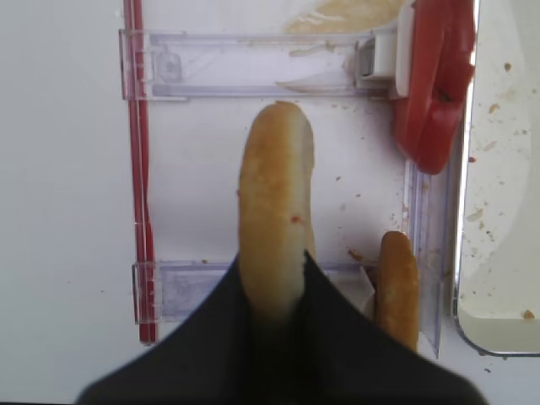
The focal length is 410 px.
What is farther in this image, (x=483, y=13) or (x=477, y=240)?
(x=477, y=240)

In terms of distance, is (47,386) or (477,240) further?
(47,386)

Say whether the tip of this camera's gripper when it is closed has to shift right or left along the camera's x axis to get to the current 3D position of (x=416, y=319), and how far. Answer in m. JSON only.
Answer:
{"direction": "right", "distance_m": 0.059}

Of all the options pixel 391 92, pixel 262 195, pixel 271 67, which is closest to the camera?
pixel 262 195

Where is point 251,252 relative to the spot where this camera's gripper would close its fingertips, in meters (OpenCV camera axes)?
(-0.005, -0.013, -0.031)

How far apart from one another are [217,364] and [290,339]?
0.034 metres

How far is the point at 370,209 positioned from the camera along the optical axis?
25.2 centimetres

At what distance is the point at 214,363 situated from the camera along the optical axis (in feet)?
0.207

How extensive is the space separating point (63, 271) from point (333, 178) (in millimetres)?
181

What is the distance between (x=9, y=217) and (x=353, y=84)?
0.742 ft

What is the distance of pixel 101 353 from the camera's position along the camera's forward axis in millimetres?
274

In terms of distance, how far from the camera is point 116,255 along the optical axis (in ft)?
0.862

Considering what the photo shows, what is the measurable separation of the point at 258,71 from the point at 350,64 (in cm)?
5.3

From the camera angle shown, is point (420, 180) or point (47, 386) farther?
point (47, 386)

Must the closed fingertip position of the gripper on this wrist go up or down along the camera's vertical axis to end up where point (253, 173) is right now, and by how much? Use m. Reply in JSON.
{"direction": "up", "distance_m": 0.030}

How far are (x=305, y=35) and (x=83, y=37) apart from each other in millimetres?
128

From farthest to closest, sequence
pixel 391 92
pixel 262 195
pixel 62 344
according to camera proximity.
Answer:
pixel 62 344 > pixel 391 92 > pixel 262 195

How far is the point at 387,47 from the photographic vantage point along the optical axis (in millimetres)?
194

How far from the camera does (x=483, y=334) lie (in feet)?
0.813

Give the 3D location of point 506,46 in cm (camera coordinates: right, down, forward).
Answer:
(13.2, -7.6, 23.3)

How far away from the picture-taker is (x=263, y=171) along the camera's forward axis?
3.56 inches

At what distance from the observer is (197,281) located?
26.3cm

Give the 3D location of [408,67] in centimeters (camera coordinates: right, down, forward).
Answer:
(6.3, -5.3, 19.0)

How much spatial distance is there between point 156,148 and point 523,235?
0.744 ft

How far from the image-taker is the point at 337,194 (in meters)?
0.251

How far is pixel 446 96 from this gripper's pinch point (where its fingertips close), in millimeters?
120

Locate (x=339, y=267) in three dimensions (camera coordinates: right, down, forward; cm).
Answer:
(4.3, 5.3, 25.8)
